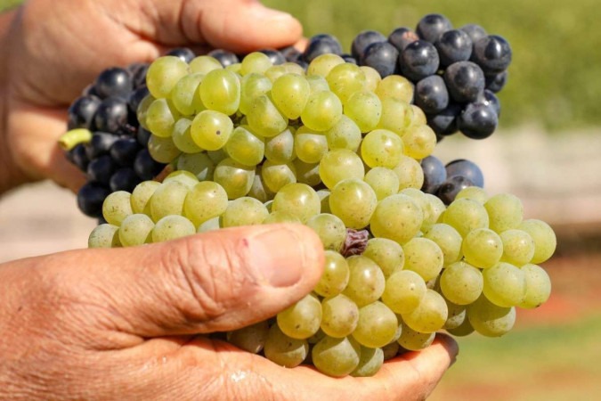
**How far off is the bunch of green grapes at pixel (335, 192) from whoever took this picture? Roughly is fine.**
13 inches.

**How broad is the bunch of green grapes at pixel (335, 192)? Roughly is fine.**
4 inches.

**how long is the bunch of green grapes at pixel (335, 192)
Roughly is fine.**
5 inches.

